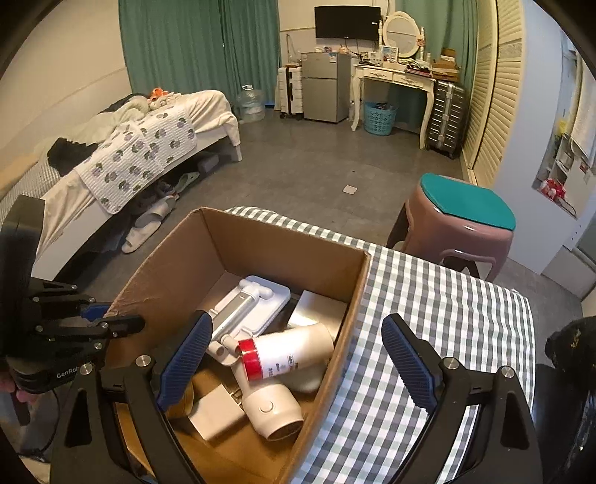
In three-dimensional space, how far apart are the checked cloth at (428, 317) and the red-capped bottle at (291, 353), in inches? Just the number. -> 7.4
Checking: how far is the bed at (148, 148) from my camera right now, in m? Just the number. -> 0.954
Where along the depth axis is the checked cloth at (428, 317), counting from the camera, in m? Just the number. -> 0.246
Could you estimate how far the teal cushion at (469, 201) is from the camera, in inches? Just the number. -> 18.7
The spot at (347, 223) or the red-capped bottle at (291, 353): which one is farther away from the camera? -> spot at (347, 223)
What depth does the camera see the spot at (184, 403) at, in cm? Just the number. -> 15.6
